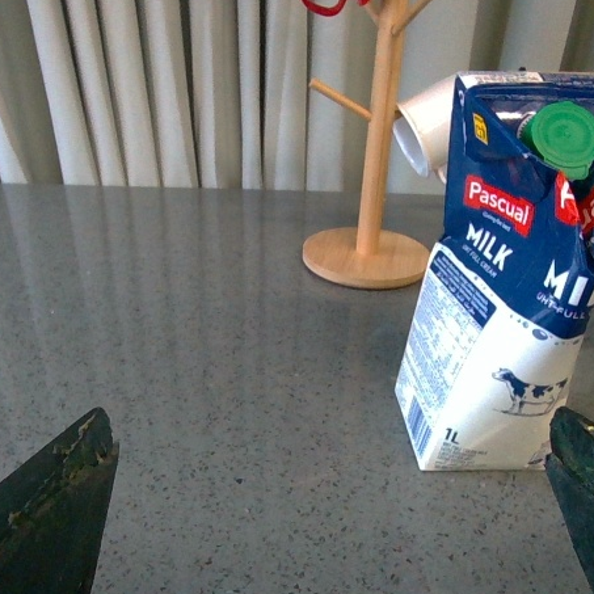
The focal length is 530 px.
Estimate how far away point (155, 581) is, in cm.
23.0
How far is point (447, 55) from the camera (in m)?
0.618
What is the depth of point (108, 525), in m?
0.253
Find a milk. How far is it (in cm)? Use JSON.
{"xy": [512, 286], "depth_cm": 23.1}
